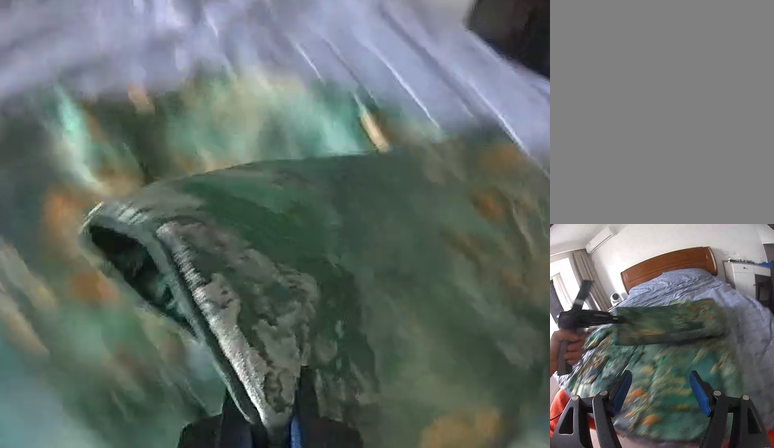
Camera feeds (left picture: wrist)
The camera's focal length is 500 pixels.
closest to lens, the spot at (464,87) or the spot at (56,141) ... spot at (56,141)
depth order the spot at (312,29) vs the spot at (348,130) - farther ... spot at (312,29)
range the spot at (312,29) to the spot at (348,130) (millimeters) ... 286
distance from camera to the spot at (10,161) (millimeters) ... 324
